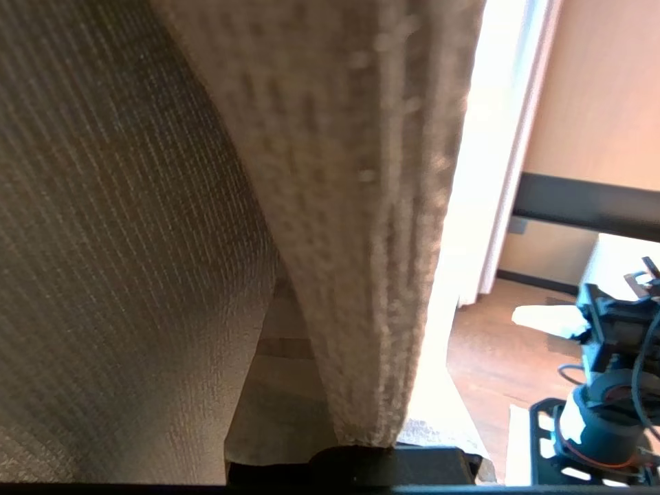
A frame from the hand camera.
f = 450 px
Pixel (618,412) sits 50.1 centimeters from the camera.
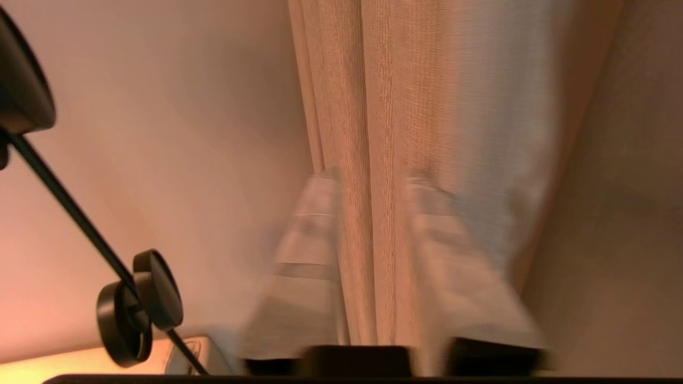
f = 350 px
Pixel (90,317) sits 76.4 centimeters from the camera.
